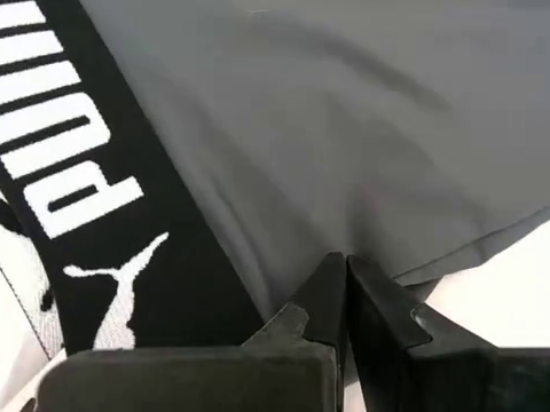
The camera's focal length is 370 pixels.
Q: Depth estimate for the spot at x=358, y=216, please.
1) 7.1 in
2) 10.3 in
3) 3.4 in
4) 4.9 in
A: 4) 4.9 in
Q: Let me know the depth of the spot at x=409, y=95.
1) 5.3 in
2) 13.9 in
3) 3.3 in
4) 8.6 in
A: 1) 5.3 in
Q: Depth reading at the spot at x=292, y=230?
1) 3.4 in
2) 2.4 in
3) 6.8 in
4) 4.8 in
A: 4) 4.8 in
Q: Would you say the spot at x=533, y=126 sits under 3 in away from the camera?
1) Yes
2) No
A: 2) No
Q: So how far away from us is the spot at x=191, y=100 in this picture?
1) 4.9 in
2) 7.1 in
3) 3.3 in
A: 1) 4.9 in
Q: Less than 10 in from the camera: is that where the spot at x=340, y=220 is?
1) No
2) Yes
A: 2) Yes
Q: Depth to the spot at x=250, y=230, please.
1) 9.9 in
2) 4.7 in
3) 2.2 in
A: 2) 4.7 in
